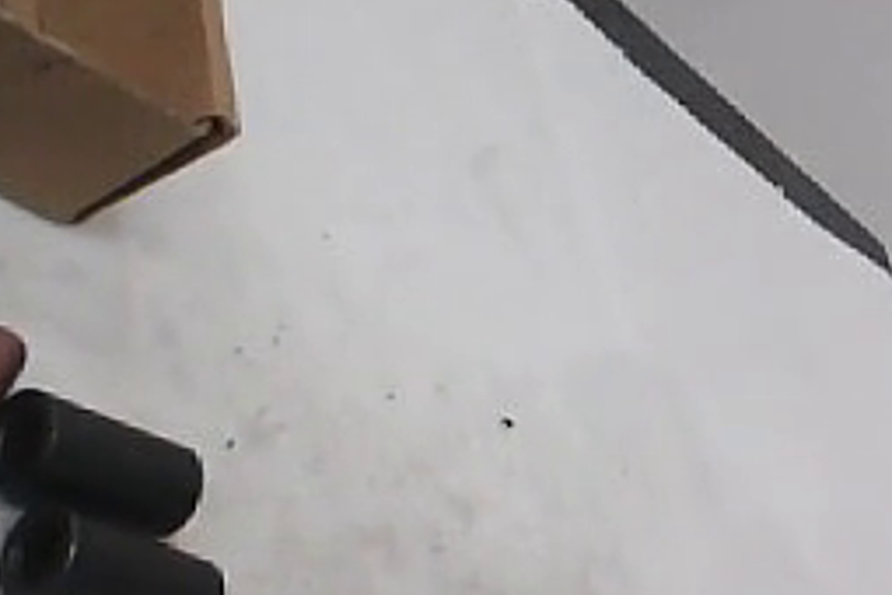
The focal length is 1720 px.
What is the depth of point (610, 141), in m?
0.628
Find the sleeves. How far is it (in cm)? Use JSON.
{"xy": [99, 460], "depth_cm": 29.0}
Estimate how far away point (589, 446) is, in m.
0.493
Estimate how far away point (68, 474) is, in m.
0.286
